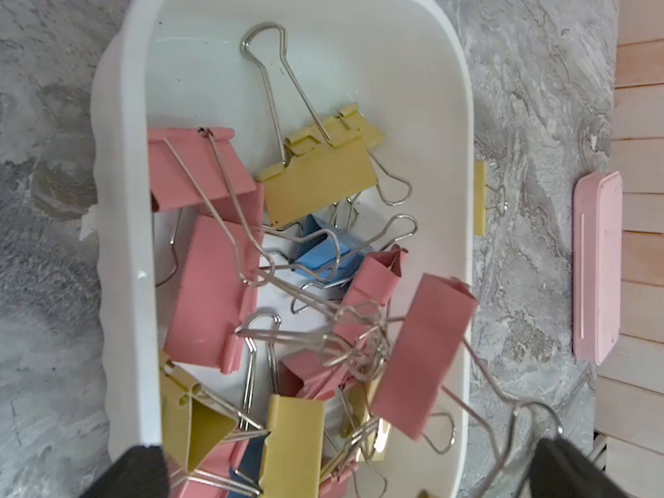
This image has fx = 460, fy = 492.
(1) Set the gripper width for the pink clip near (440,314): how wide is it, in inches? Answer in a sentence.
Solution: In reality, the pink clip near (440,314) is 0.8 inches wide.
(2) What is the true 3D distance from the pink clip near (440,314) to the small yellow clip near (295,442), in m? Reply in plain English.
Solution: Straight-line distance, the pink clip near (440,314) to the small yellow clip near (295,442): 0.087 meters.
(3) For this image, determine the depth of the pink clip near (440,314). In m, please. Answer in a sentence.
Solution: The range from the camera to the pink clip near (440,314) is 0.169 meters.
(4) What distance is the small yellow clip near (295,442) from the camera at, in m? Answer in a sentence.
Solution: From the viewpoint of this photo, the small yellow clip near (295,442) is 0.199 meters away.
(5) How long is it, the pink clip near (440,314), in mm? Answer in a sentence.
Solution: The true length of the pink clip near (440,314), not its pixel size, is 55 millimeters.
